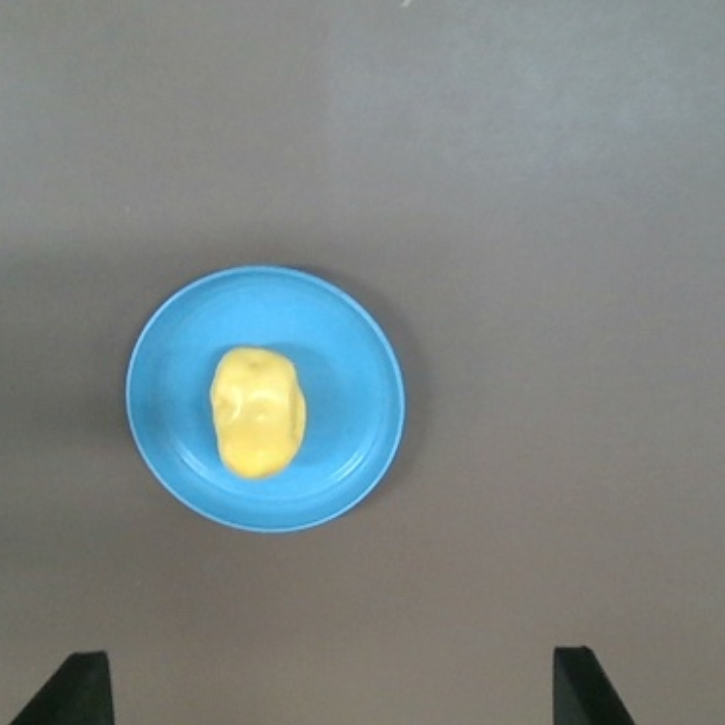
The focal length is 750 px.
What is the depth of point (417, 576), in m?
0.599
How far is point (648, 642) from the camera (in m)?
0.611
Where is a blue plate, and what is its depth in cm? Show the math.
Pixel: (282, 309)
Endpoints: (168, 300), (364, 496)
Size in the image = √((364 − 168)² + (496 − 300)²) = 277 px
Actual size ≈ 19.9 cm
Depth = focal length × actual size / size in the image = 750 × 19.9 / 277 = 53.9 cm
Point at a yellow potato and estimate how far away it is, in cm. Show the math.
Pixel: (254, 394)
Endpoints: (250, 348), (268, 476)
Size in the image = √((268 − 250)² + (476 − 348)²) = 129 px
Actual size ≈ 9.0 cm
Depth = focal length × actual size / size in the image = 750 × 9.0 / 129 = 52.3 cm
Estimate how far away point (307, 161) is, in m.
0.508
